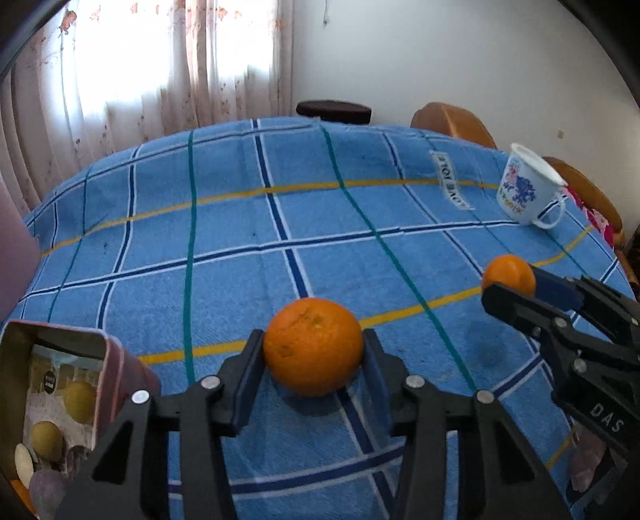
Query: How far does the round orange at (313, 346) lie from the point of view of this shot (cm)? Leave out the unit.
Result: 9.5
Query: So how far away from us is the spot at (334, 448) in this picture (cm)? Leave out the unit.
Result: 9.5
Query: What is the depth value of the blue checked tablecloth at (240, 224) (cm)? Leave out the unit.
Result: 20.3
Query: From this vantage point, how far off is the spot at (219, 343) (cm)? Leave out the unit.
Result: 13.0
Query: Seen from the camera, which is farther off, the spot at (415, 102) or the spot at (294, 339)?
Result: spot at (415, 102)
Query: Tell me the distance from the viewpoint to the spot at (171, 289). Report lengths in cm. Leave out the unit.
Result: 15.4
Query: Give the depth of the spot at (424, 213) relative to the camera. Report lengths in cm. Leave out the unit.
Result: 23.2
